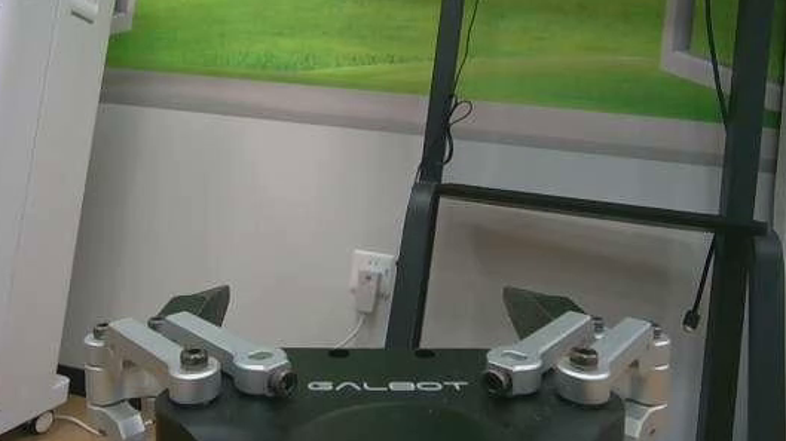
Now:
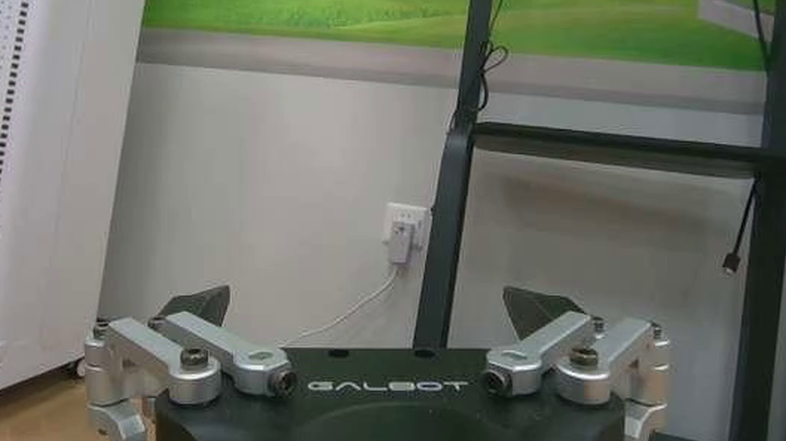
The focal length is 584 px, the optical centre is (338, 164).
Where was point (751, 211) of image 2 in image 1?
[710, 268]
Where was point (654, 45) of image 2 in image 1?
[617, 95]
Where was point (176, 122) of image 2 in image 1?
[141, 165]
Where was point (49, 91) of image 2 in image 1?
[4, 149]
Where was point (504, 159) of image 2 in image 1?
[470, 208]
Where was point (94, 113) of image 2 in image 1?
[53, 166]
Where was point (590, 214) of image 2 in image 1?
[555, 263]
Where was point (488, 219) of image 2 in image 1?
[454, 266]
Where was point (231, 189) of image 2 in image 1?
[197, 233]
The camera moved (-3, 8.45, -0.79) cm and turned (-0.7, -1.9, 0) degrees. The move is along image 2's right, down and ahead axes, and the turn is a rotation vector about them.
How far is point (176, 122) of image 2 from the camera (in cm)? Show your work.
In image 1: (141, 165)
Lens distortion: small
Corrected for the turn = (141, 165) rotated by (0.7, 1.9, 0) degrees = (162, 158)
Disparity in y = 158 − 122 = 36 px
Pixels from centre = 158 − 164 = -6 px
Depth = (focal length × move down − pixels from centre × move ahead) ÷ disparity = (584 × 8.45 − (-6) × (-0.79)) ÷ 36 = (4934.8 − 4.74) ÷ 36 = 4930.06 ÷ 36 = 136.9 cm
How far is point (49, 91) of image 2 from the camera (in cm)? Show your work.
In image 1: (4, 149)
Lens distortion: small
Corrected for the turn = (4, 149) rotated by (0.7, 1.9, 0) degrees = (29, 142)
Disparity in y = 142 − 91 = 51 px
Pixels from centre = 142 − 164 = -22 px
Depth = (focal length × move down − pixels from centre × move ahead) ÷ disparity = (584 × 8.45 − (-22) × (-0.79)) ÷ 51 = (4934.8 − 17.38) ÷ 51 = 4917.42 ÷ 51 = 96.4 cm
